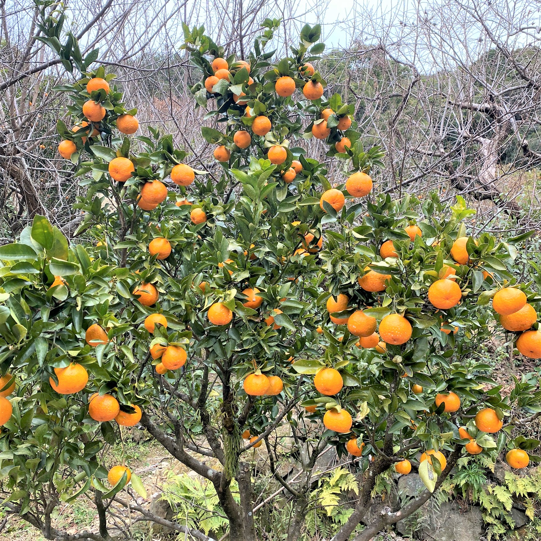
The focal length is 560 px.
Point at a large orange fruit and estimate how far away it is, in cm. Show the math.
Pixel: (444, 293)
Opposite edges: (428, 296), (461, 291)
Span in the image = sqrt((461 - 428)^2 + (296 - 291)^2) = 33 px
Physical span: about 6.7 cm
Distance = focal length * physical span / span in the image = 560 * 6.7 / 33 = 113.7 cm
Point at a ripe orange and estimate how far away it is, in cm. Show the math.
Pixel: (520, 319)
Opposite edges: (501, 326), (536, 312)
Span in the image = sqrt((536 - 501)^2 + (326 - 312)^2) = 38 px
Physical span: about 7.8 cm
Distance = focal length * physical span / span in the image = 560 * 7.8 / 38 = 114.9 cm
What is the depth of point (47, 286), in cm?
104.7
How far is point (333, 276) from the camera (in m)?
1.265
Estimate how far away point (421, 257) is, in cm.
118.7
